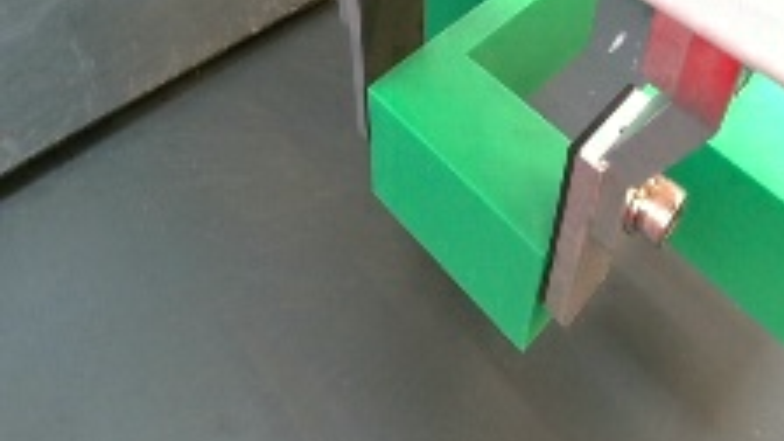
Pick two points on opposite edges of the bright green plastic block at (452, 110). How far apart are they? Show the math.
Actual size ≈ 5.2 cm
Endpoints: (371, 98), (554, 127)
Size in pixels = √((554 − 371)² + (127 − 98)²) = 185 px
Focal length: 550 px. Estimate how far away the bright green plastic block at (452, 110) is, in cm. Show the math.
Distance from the camera = focal length × actual size ÷ size in pixels = 550 × 5.2 ÷ 185 = 15.5 cm
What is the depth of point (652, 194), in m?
0.11
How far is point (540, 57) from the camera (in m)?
0.20
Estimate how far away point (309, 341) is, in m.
0.20
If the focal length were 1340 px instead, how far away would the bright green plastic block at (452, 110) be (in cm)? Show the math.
Distance from the camera = focal length × actual size ÷ size in pixels = 1340 × 5.2 ÷ 185 = 37.7 cm
